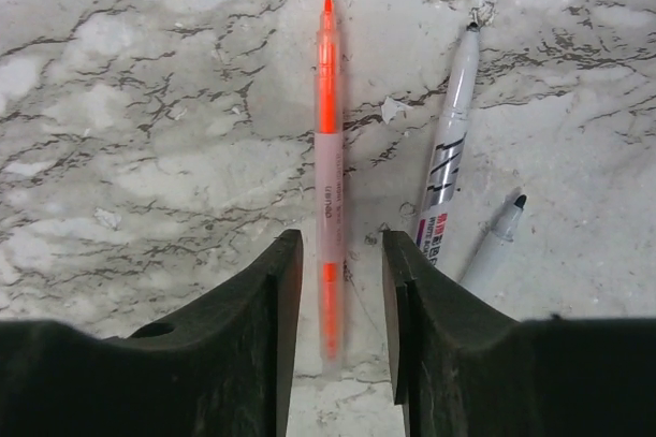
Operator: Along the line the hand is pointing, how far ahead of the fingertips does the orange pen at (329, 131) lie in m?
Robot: 0.035 m in the pointing direction.
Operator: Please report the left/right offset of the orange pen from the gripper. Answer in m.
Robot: Roughly 0.005 m to the left.
